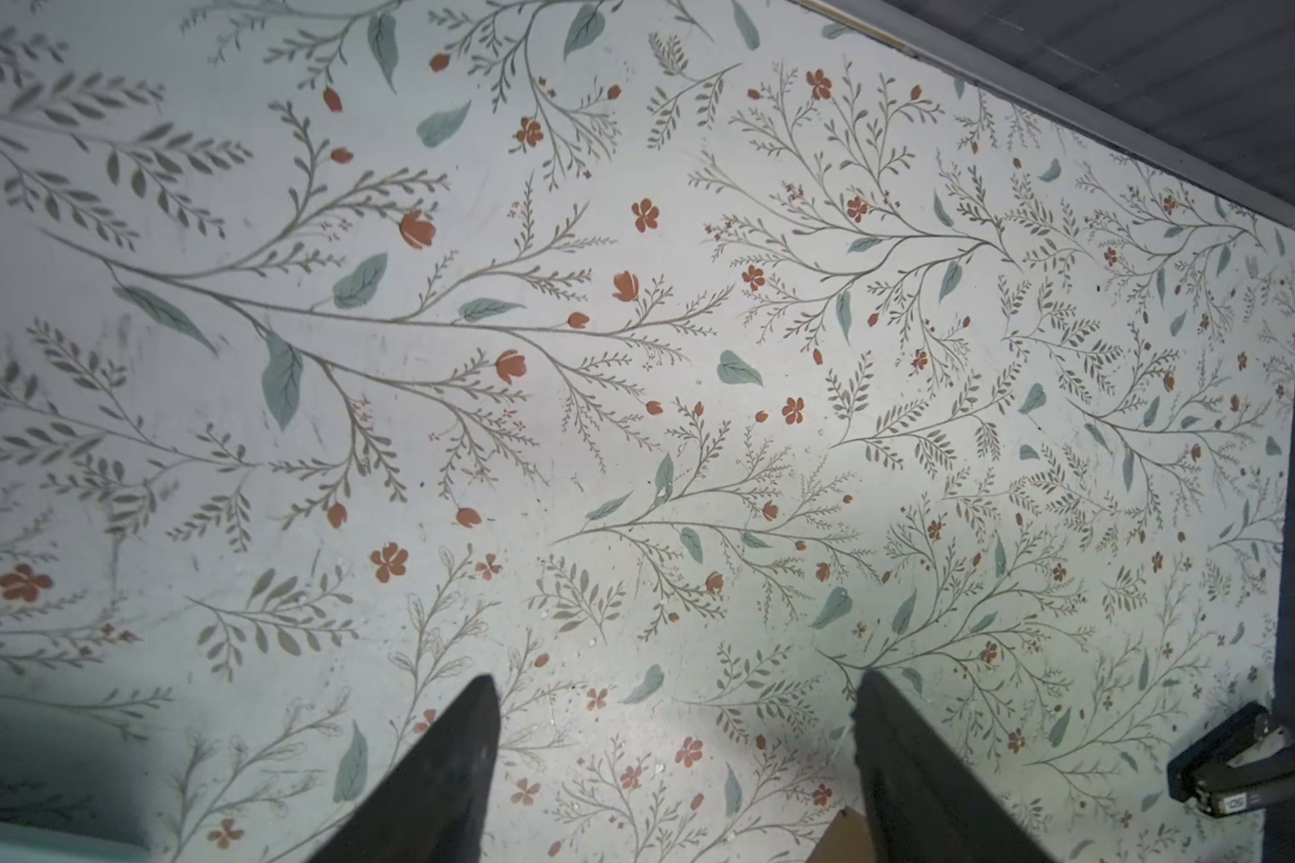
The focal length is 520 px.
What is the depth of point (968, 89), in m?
0.372
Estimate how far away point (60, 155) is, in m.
0.205
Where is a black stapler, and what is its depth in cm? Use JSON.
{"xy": [1249, 767], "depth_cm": 45.5}
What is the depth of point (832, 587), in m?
0.336
